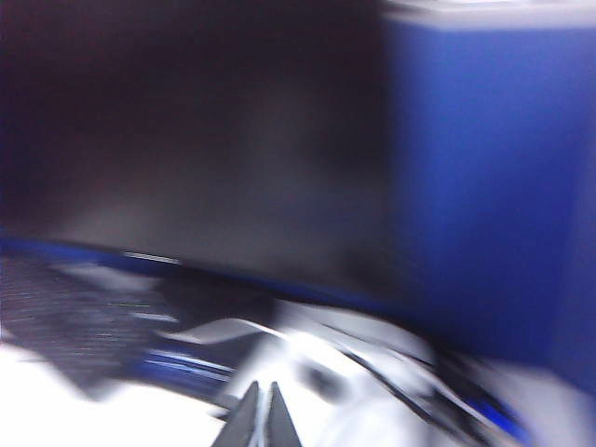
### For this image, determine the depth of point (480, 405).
Its depth is about 50.8 centimeters.

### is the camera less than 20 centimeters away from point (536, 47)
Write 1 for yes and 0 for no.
0

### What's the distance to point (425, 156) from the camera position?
Roughly 45.8 centimeters from the viewpoint.

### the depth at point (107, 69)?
Maybe 40.3 centimeters.

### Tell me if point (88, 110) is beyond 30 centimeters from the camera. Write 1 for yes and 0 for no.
1

